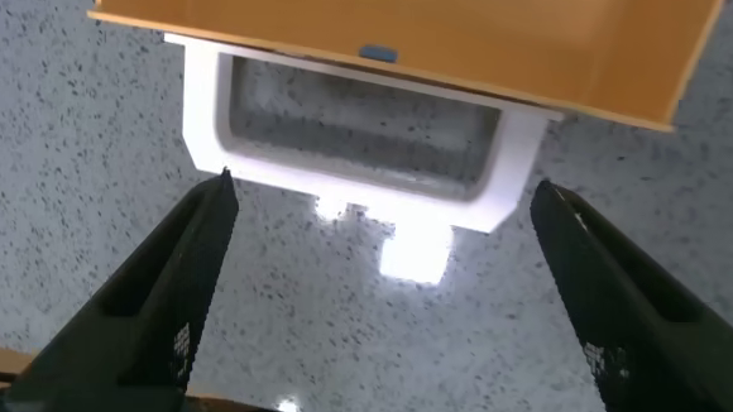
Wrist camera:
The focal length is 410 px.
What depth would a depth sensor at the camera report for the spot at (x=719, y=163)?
Estimated at 19.7cm.
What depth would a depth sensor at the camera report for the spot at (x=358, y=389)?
Estimated at 25.9cm.
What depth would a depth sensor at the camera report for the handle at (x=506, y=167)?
Estimated at 16.9cm.
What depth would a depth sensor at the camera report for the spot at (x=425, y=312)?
Estimated at 23.7cm.
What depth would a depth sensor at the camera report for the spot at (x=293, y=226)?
Estimated at 22.7cm.
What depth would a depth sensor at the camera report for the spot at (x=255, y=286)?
Estimated at 24.1cm.
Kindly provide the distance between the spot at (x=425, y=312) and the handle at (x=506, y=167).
Looks like 10.6cm.
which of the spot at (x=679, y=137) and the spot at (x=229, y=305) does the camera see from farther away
It would be the spot at (x=229, y=305).
